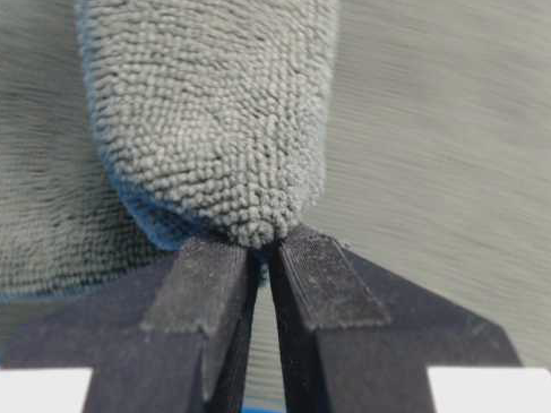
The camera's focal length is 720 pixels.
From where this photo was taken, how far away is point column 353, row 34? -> Roughly 230mm
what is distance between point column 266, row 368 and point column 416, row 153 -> Roughly 79mm
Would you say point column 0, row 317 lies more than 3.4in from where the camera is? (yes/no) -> Yes
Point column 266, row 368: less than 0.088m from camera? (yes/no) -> No
